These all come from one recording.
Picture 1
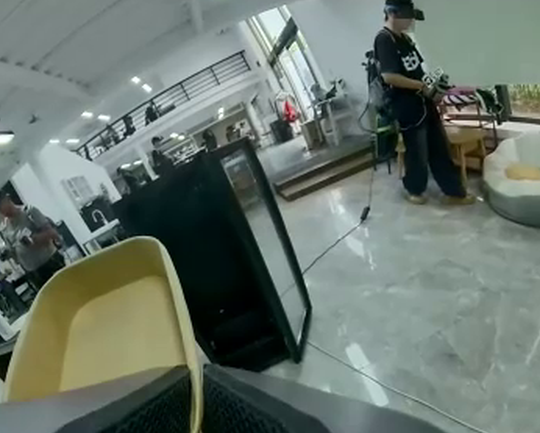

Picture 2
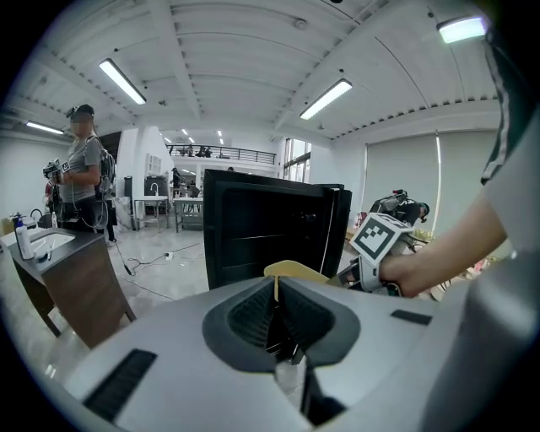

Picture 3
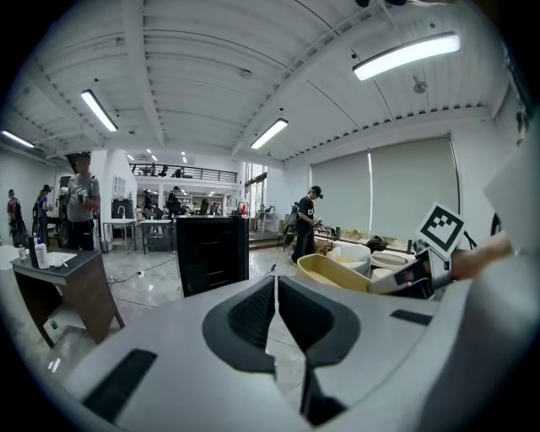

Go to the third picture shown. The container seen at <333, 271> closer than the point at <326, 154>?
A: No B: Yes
B: Yes

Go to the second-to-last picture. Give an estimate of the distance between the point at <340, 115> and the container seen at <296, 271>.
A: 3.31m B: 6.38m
A: 3.31m

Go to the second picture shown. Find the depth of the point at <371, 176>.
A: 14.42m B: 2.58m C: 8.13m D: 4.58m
B: 2.58m

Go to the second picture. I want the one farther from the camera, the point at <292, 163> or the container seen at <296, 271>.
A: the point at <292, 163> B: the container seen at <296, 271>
A: the point at <292, 163>

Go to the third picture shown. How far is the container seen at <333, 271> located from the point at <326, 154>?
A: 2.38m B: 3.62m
B: 3.62m

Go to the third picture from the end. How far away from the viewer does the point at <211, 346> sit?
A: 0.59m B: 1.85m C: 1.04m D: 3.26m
C: 1.04m

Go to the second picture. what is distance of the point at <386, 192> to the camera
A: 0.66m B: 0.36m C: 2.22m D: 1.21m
C: 2.22m

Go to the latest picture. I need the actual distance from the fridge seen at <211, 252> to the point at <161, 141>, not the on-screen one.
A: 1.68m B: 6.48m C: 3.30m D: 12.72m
C: 3.30m

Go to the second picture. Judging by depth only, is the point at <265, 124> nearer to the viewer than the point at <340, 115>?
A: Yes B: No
B: No

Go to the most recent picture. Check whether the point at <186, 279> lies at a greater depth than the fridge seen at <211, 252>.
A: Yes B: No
B: No

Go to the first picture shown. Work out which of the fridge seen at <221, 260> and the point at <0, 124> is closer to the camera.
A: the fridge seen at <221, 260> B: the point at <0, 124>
A: the fridge seen at <221, 260>

